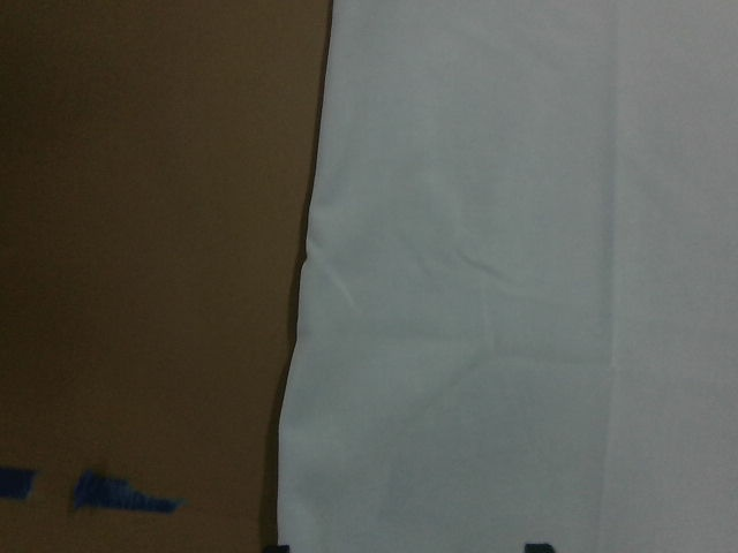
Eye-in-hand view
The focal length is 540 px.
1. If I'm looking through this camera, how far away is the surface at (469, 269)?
The surface at (469, 269) sits about 21.3 cm away.
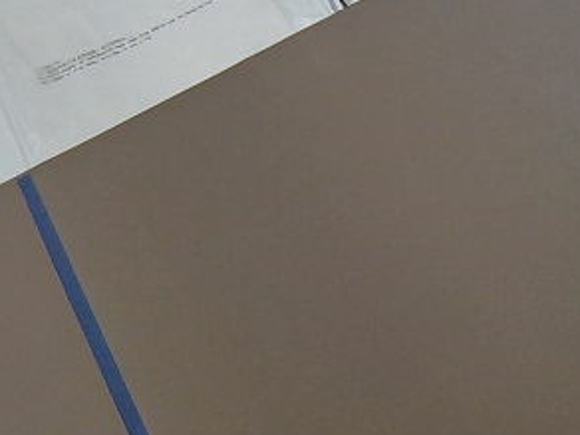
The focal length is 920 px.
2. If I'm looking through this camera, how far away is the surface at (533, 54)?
The surface at (533, 54) sits about 61.1 cm away.
